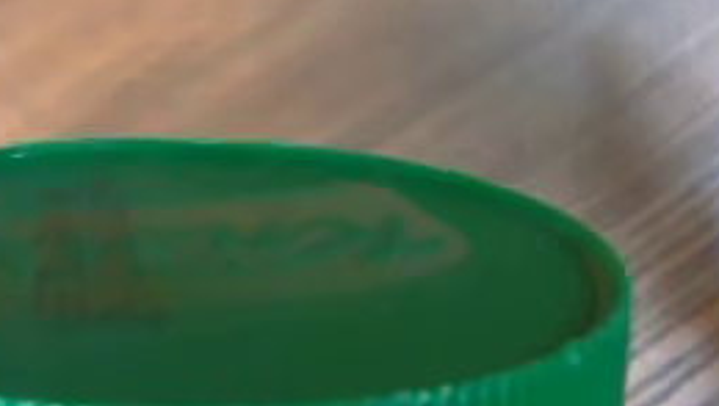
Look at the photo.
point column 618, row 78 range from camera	41.5cm.
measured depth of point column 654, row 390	42.8cm.
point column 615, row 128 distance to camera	41.6cm.
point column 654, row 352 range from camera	42.7cm.
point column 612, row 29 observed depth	41.3cm.
